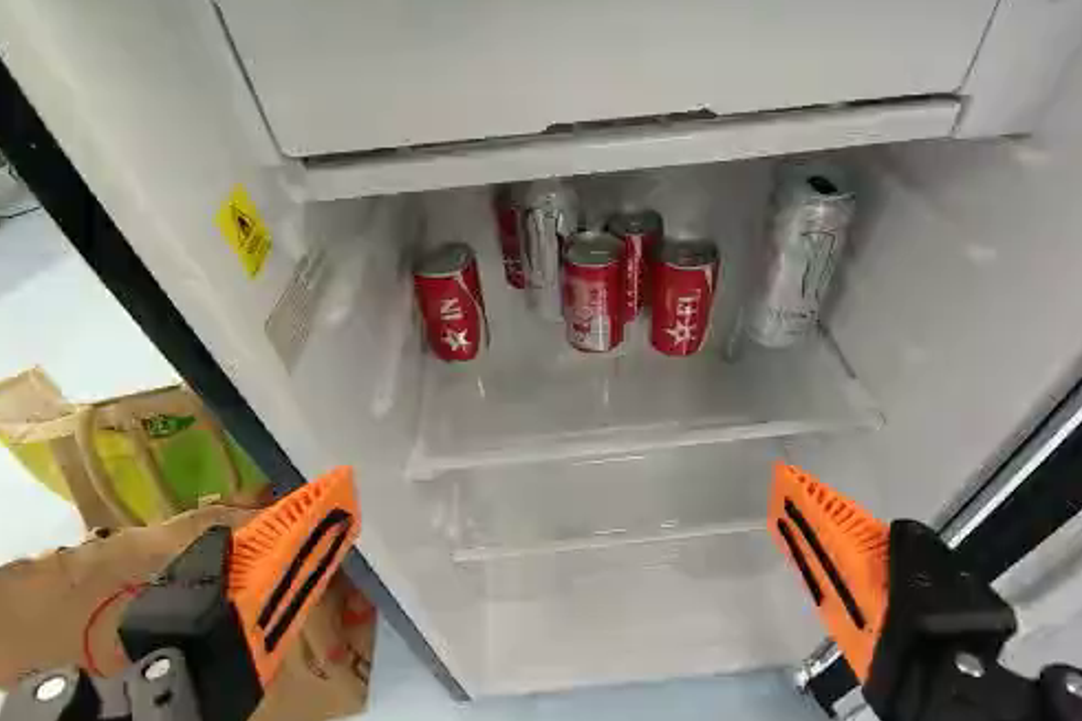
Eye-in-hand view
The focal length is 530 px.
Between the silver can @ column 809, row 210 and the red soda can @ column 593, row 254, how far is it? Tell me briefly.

It comes to 17.1cm.

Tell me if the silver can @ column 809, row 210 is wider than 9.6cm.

nope

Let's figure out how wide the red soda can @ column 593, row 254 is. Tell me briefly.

About 5.1cm across.

